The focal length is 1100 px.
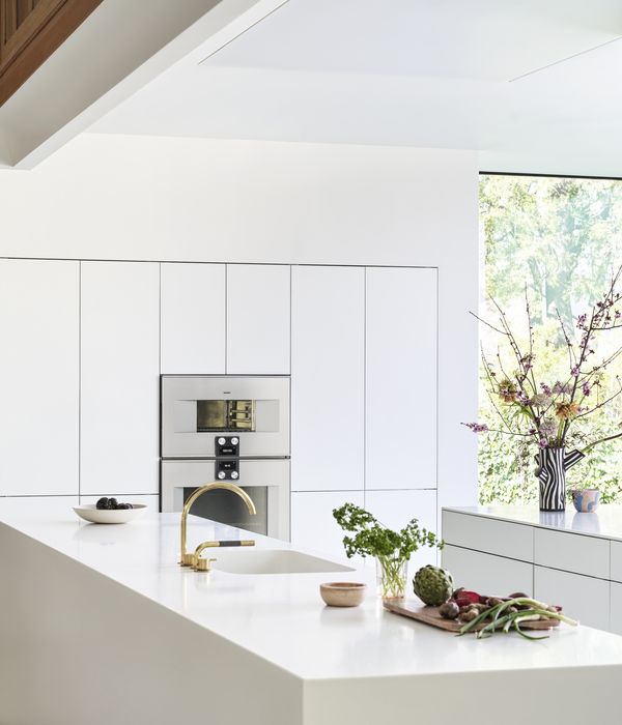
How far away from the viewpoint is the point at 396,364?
603cm

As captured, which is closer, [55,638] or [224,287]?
[55,638]

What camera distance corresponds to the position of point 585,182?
9203 mm

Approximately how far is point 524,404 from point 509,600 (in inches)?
105

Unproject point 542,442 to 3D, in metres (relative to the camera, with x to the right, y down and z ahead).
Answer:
(1.00, 0.35, 4.73)

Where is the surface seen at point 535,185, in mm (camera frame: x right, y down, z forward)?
(1867, -1470, 9141)

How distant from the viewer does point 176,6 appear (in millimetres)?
2502

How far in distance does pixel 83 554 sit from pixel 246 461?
2637mm

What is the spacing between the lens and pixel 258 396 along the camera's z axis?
5.82 m

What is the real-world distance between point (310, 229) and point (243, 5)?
3647 millimetres

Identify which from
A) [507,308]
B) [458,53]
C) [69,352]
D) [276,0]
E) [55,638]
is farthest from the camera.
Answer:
[507,308]

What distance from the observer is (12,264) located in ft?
18.2

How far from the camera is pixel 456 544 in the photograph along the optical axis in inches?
189

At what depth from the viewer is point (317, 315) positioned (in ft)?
19.5

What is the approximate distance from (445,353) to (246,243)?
1.26 m

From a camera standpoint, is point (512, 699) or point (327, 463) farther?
point (327, 463)

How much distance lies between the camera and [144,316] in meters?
5.72

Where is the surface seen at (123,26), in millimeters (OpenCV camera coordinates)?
(-469, -843, 2754)

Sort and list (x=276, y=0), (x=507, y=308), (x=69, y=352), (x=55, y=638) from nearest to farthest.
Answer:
(x=276, y=0), (x=55, y=638), (x=69, y=352), (x=507, y=308)

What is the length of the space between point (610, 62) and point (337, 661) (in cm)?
333

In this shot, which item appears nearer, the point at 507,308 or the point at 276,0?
the point at 276,0

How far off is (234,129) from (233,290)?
0.84m

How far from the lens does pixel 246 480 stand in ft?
19.1
